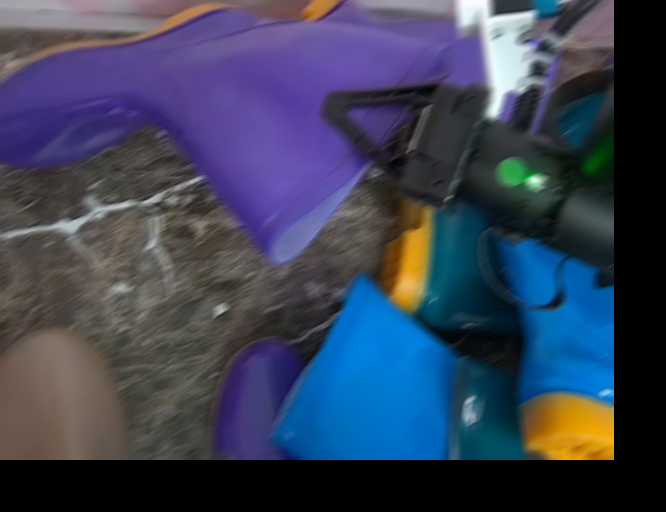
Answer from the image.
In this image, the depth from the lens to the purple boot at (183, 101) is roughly 37cm.
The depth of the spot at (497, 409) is 39cm.
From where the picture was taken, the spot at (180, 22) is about 44cm away.
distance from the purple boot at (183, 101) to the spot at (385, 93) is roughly 16cm
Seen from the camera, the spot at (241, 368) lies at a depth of 40cm.
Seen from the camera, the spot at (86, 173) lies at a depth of 47cm.
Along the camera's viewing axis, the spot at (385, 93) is 30cm out.
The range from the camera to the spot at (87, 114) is 39cm.
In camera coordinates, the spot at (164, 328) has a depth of 44cm.
